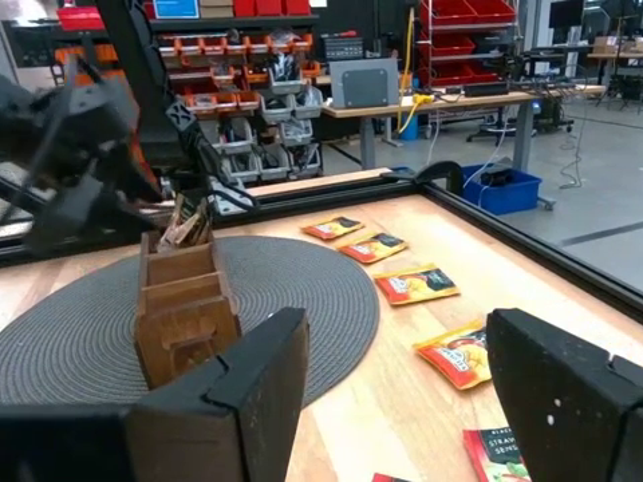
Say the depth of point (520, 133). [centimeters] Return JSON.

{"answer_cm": 277.7}

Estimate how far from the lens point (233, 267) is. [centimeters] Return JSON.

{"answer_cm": 53.7}

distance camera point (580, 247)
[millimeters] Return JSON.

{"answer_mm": 2116}

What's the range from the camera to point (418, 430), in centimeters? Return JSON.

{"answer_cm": 28.9}

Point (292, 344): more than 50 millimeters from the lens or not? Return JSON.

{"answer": true}

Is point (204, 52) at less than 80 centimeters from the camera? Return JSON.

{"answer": false}

